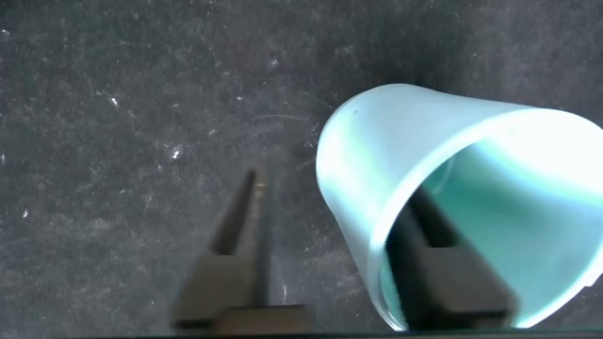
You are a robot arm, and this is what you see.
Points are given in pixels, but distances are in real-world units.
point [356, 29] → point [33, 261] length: 20.2 cm
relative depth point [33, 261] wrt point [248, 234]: 7.2 cm
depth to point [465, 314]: 6.3 cm
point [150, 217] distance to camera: 15.8 cm
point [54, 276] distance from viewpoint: 16.2 cm
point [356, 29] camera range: 14.3 cm
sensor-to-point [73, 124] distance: 13.7 cm
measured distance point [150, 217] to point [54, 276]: 6.3 cm
